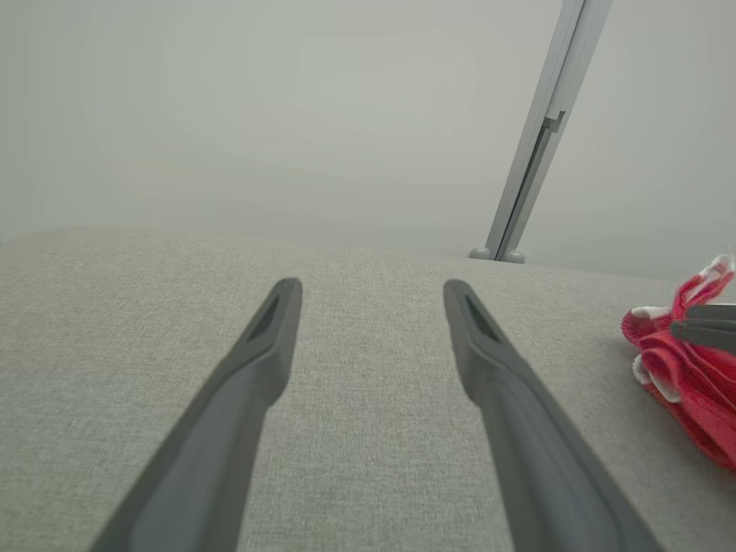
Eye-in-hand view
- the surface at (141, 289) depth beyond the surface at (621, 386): 4.8 cm
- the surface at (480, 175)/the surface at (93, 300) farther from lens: the surface at (480, 175)
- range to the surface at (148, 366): 24.1 cm
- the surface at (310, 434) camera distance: 21.2 cm
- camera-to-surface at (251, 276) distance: 34.3 cm
